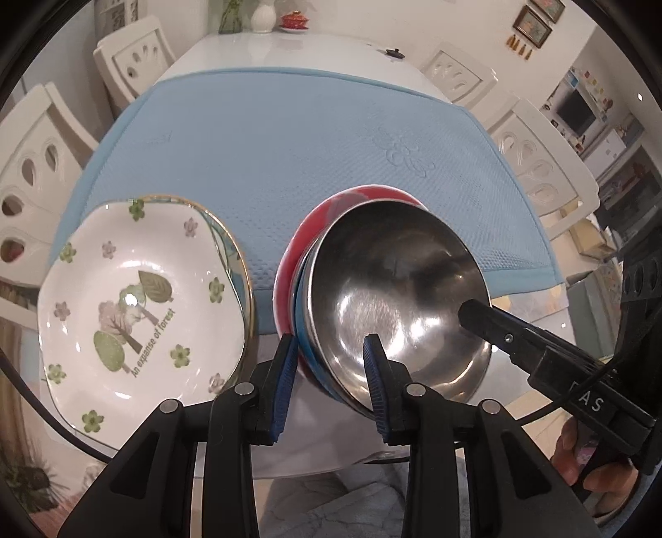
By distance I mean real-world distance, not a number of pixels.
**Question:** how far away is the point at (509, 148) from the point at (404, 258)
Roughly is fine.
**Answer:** The point at (404, 258) and the point at (509, 148) sit about 607 mm from each other.

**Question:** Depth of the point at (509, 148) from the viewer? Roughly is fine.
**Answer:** Seen from the camera, the point at (509, 148) lies at a depth of 461 mm.

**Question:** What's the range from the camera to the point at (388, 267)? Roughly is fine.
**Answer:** The point at (388, 267) has a depth from the camera of 143 mm.

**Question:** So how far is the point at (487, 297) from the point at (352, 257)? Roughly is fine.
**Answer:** From the point at (487, 297) to the point at (352, 257) it is 85 mm.

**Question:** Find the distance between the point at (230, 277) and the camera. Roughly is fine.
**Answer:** Looking through the camera, the point at (230, 277) is about 143 mm away.

